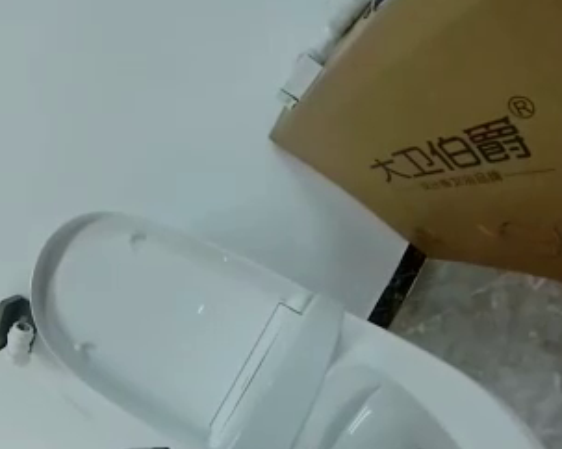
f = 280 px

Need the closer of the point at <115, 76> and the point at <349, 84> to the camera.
the point at <349, 84>
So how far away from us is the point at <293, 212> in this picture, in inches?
32.5 inches
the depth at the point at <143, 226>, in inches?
19.9 inches
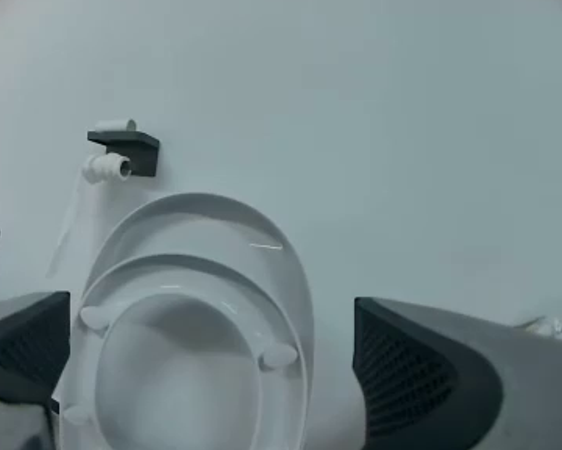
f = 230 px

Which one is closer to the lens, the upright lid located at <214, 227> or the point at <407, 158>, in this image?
the upright lid located at <214, 227>
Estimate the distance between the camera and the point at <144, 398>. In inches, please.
12.1 inches
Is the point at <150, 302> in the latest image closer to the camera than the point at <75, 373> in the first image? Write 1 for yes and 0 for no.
1
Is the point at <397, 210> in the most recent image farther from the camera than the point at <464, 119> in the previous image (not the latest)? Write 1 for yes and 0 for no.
1
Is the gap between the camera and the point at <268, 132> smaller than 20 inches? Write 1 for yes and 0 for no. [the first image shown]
0
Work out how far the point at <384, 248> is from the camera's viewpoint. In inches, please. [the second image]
22.2 inches
